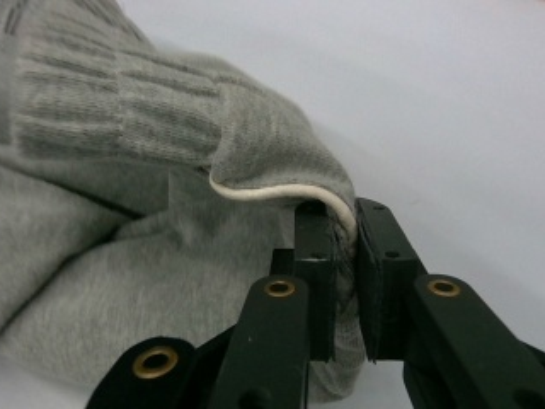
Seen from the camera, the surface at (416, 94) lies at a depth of 0.213 metres.
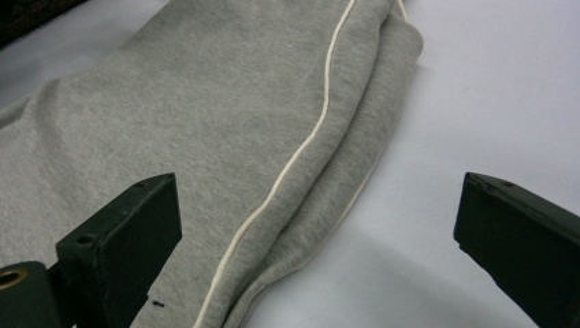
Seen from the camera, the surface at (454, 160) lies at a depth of 0.158 metres.
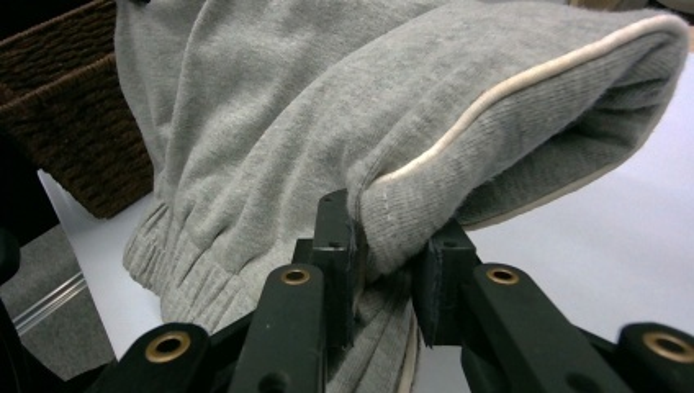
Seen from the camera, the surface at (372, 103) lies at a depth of 0.092 metres.
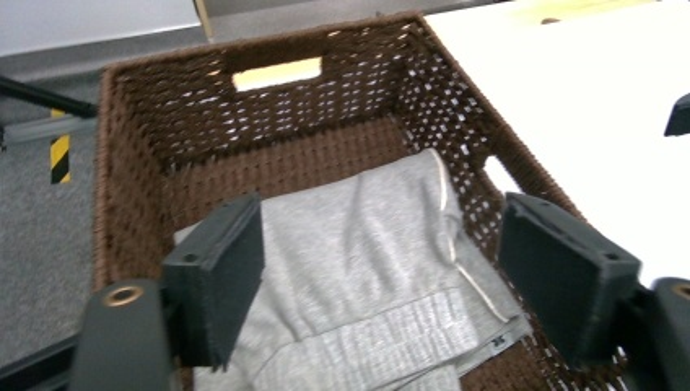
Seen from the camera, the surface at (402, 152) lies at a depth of 0.371 metres.
